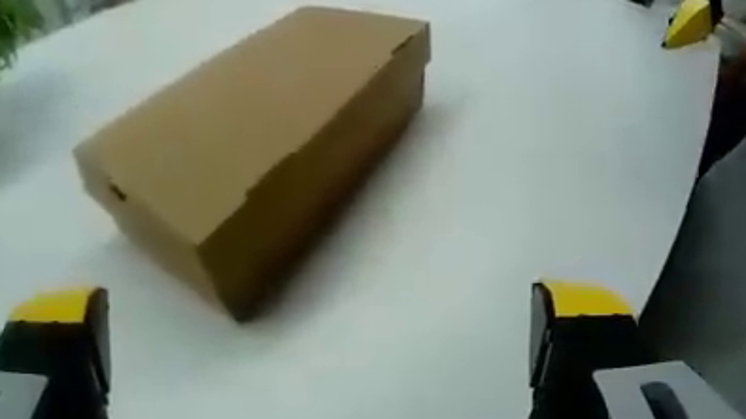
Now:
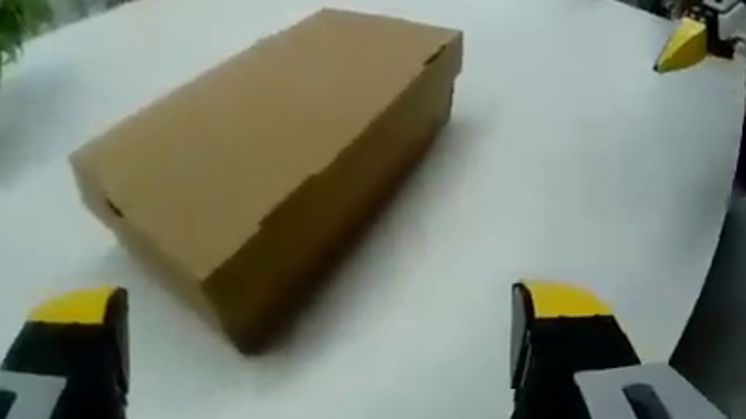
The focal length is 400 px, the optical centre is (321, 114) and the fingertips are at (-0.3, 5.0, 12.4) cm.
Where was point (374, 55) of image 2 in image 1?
[347, 47]
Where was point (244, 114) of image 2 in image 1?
[229, 105]
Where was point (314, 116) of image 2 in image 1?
[292, 104]
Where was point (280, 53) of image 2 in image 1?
[260, 50]
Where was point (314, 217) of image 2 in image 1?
[293, 196]
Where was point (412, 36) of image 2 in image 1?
[384, 29]
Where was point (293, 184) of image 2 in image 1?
[275, 159]
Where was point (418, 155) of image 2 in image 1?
[392, 140]
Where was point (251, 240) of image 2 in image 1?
[240, 208]
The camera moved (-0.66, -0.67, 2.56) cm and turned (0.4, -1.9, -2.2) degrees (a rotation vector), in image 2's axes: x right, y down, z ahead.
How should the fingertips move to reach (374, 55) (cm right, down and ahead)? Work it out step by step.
In image 1: (347, 47)
Lens distortion: too large to triangulate
Estimated depth ≈ 31.1 cm
Right of the camera = (x - centre x) × depth / focal length = (374 - 321) × 31.1 / 400 = 4.1 cm
Down from the camera = (y - centre y) × depth / focal length = (55 - 114) × 31.1 / 400 = -4.6 cm
Offset = (right, down, depth) - fingertips = (4.1, -4.6, 31.1) - (-0.3, 5.0, 12.4) = (4.4, -9.6, 18.7) cm
Would the fingertips close on that exact spot? no
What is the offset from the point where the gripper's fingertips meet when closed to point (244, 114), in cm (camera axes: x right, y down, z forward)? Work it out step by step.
In image 1: (229, 105)
Lens distortion: small
Corrected for the turn = (229, 105) rotated by (-0.4, 1.9, 2.2) degrees = (243, 105)
Parallax in y = 105 - 114 = -9 px, too small to triangulate
Estimated depth ≈ 25.6 cm
Right of the camera = (x - centre x) × depth / focal length = (244 - 321) × 25.6 / 400 = -4.9 cm
Down from the camera = (y - centre y) × depth / focal length = (114 - 114) × 25.6 / 400 = 0.0 cm
Offset = (right, down, depth) - fingertips = (-4.9, 0.0, 25.6) - (-0.3, 5.0, 12.4) = (-4.6, -5.0, 13.2) cm
Would the fingertips close on that exact spot? no
